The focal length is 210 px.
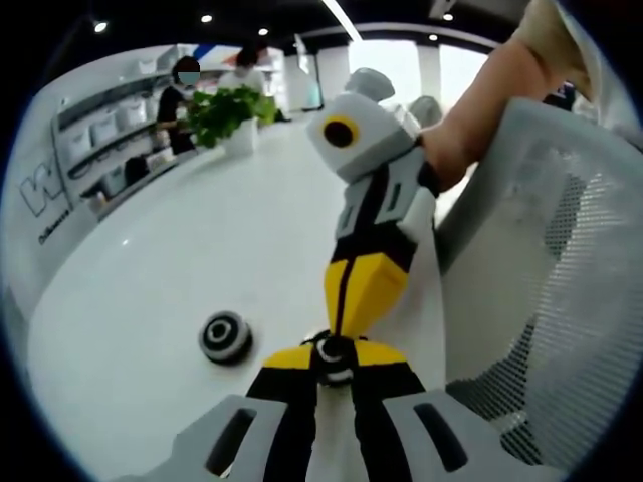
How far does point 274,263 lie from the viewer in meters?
0.22

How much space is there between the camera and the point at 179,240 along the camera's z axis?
11.20 inches

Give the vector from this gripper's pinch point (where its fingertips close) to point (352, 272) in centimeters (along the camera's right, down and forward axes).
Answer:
(1.0, -4.4, 0.5)

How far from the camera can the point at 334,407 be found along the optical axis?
10.7 centimetres

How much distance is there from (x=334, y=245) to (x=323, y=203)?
10.2cm

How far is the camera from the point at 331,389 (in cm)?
11.8

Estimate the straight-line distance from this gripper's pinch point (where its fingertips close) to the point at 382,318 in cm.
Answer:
5.6

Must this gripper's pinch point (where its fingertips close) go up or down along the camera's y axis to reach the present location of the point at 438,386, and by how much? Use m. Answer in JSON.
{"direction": "down", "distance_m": 0.035}

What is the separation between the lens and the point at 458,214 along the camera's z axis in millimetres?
204

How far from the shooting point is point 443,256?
226 mm

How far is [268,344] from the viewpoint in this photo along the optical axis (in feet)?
0.48

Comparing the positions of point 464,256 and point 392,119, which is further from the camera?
point 464,256

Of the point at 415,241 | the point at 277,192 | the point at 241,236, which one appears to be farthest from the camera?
the point at 277,192

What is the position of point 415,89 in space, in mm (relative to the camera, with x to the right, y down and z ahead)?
(2019, -3642, 3658)

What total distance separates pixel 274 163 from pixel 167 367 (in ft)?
1.72

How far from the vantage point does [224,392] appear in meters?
0.12

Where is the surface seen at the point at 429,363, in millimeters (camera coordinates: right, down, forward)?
(71, 81, 121)

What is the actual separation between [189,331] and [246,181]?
0.37 m

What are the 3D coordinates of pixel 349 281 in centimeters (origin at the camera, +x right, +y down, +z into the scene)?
(1.2, 2.0, 11.9)

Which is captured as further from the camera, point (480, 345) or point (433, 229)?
point (480, 345)

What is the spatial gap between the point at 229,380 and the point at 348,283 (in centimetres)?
11.5

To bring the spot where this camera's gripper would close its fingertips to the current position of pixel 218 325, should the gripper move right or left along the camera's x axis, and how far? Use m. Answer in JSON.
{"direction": "left", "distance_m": 0.087}

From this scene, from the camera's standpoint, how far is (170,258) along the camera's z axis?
0.816 ft

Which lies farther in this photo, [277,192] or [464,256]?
[464,256]

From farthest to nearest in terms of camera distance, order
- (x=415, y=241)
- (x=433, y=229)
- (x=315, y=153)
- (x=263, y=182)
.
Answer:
(x=315, y=153) → (x=263, y=182) → (x=433, y=229) → (x=415, y=241)

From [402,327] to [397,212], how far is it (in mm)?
89

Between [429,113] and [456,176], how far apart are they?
0.80 meters
